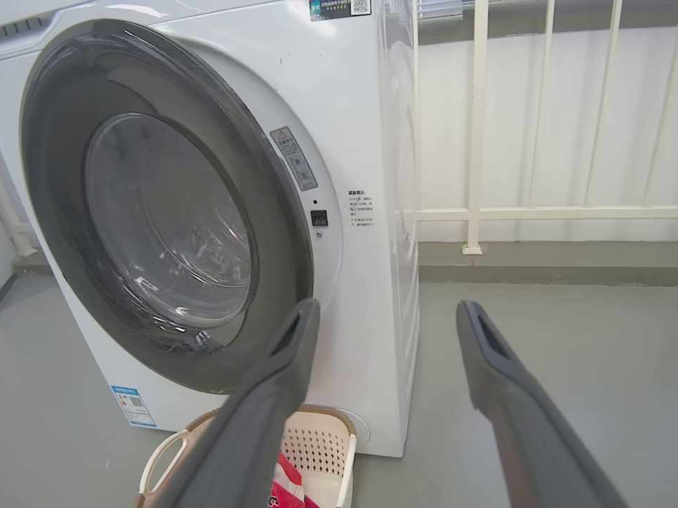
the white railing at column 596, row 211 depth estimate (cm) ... 122.8
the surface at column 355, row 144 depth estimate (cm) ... 43.6
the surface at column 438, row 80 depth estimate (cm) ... 130.1
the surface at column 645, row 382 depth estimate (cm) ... 71.4
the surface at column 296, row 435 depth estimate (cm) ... 62.5
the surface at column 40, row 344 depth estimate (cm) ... 129.3
